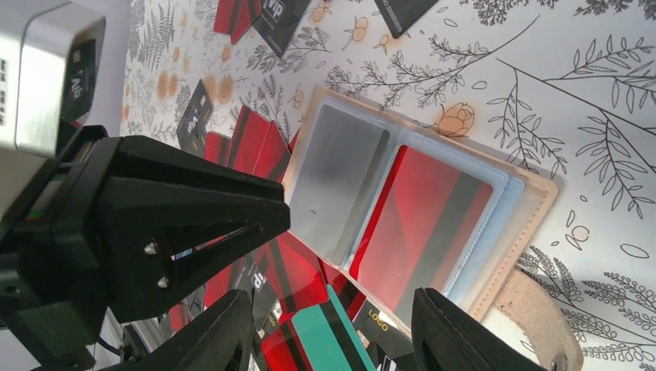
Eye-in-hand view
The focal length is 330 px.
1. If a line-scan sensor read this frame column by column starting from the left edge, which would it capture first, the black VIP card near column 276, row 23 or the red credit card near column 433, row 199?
the black VIP card
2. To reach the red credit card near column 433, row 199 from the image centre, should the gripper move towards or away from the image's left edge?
away from
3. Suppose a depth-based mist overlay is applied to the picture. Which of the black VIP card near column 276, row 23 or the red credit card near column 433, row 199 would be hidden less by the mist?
the red credit card
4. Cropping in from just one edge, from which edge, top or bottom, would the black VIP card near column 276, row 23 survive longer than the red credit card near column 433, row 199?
bottom
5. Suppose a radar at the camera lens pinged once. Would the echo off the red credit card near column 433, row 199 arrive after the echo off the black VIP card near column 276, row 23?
no
